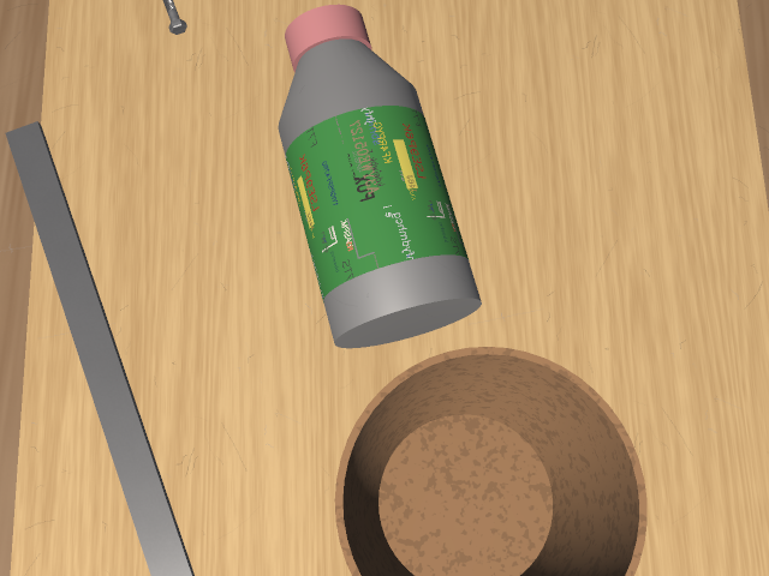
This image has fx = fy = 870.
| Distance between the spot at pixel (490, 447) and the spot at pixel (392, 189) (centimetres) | 10 cm |
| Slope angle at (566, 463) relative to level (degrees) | 80° |
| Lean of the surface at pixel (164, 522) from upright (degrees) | 90° |
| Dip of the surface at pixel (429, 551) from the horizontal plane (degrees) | 0° |
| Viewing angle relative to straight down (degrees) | 14° |
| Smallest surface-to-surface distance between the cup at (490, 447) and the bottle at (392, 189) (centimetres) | 2 cm |
